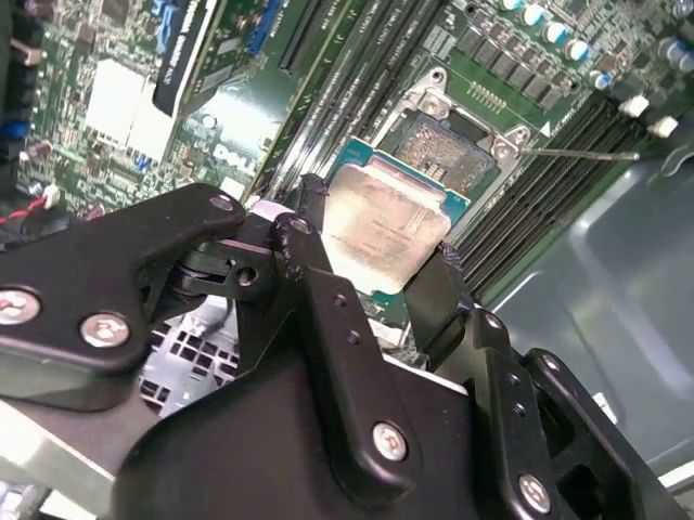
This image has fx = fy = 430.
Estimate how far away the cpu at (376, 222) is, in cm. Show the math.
Actual span: about 4.1 cm
Edge pixels: (326, 195), (430, 253)
Span in pixels = sqrt((430 - 326)^2 + (253 - 195)^2) = 119 px
Depth = focal length * actual span / span in pixels = 430 * 4.1 / 119 = 14.8 cm
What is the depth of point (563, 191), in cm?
24.3
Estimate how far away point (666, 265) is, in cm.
19.6
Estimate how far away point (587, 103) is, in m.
0.219
